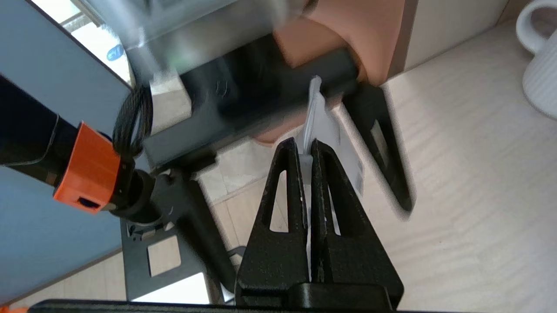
**Question:** Which is the closer of the two, the white ribbed mug located at x=542, y=87 or the point at x=9, y=249? Answer in a sentence.
**Answer:** Comparing the white ribbed mug located at x=542, y=87 with the point at x=9, y=249, the nearer to the camera is the white ribbed mug located at x=542, y=87.

**Question:** What's nearer the camera in this picture, the point at x=464, y=64 or the point at x=131, y=212? Answer in a sentence.
**Answer:** Looking at the point at x=464, y=64 and the point at x=131, y=212, what sits nearer the lens is the point at x=464, y=64.

**Question:** Estimate how far from the lens the point at x=478, y=230 is. I need it in inches. Answer in a sentence.
**Answer:** The point at x=478, y=230 sits 10.2 inches from the camera.

**Question:** Give me the range from the camera to the point at x=119, y=201. I need it in inches. Answer in a sentence.
**Answer:** The point at x=119, y=201 sits 16.2 inches from the camera.

**Question:** camera to the point at x=452, y=191 distance pls
I need it in inches. Answer in a sentence.
**Answer:** Looking through the camera, the point at x=452, y=191 is about 11.0 inches away.

